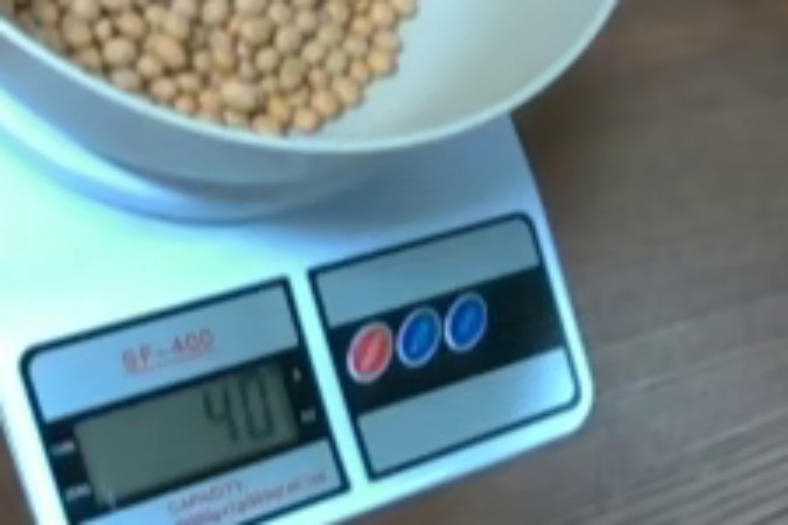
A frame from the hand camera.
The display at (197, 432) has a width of 0.02 metres.
